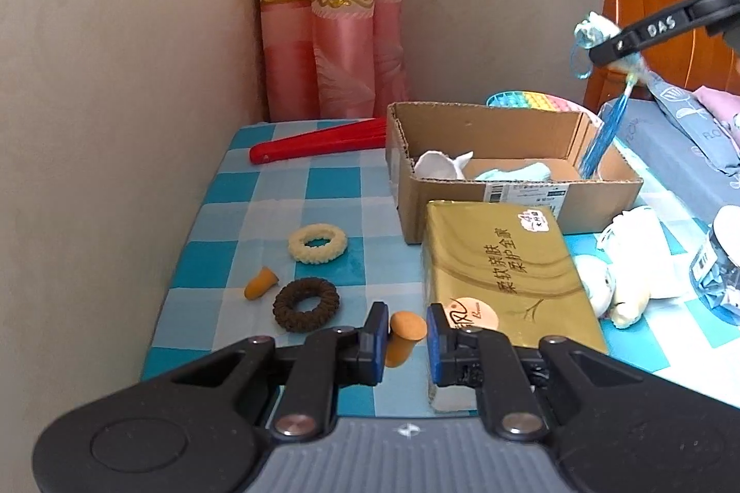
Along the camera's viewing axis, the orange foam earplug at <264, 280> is 27 centimeters out.
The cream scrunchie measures 5 centimeters across.
